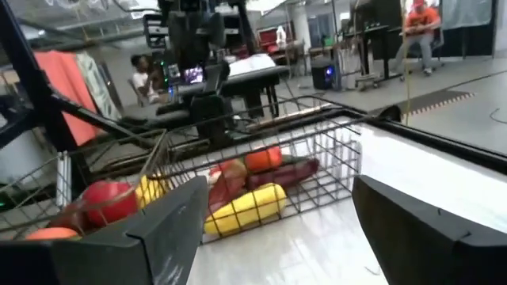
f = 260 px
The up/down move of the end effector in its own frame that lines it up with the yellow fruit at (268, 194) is 0.148 m down.
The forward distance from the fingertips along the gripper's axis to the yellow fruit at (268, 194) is 0.236 m.
